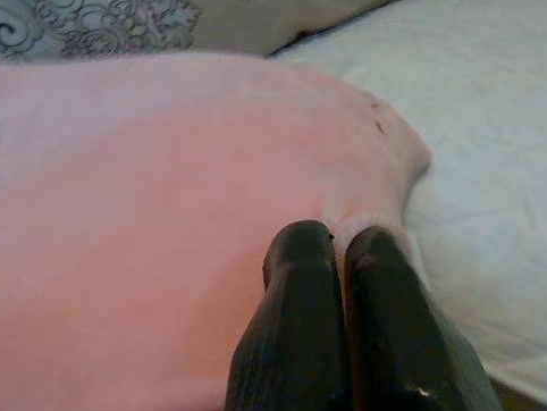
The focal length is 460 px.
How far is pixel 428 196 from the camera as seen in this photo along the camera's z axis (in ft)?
1.215

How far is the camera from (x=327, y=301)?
0.069 m

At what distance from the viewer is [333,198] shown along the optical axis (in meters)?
0.135

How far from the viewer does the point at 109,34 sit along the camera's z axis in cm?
49.1

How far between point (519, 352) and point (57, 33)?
491 mm

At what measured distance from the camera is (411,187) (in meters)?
0.378

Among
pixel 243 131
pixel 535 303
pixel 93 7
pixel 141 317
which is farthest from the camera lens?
pixel 93 7

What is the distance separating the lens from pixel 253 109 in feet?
0.693

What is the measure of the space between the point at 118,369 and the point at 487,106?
48.7cm

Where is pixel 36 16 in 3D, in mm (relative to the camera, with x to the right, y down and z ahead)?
(-229, -183, 457)

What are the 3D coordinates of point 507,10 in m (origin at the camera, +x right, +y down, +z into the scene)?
(0.416, -0.346, 0.792)

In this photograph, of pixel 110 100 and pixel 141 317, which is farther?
pixel 110 100

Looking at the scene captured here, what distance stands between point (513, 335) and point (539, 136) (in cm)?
22.5

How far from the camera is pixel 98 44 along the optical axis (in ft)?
1.594

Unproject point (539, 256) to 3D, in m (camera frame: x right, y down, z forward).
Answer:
(0.189, 0.036, 0.316)

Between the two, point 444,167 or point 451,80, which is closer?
point 444,167

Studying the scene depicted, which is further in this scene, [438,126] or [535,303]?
[438,126]

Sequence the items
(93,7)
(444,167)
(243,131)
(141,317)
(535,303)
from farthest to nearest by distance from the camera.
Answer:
1. (93,7)
2. (444,167)
3. (535,303)
4. (243,131)
5. (141,317)

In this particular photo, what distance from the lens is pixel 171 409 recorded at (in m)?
0.095

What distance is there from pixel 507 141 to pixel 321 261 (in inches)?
16.17

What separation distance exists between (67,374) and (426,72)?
55.7 centimetres

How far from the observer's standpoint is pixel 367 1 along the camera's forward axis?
0.812m

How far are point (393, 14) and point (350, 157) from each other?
71.4 cm
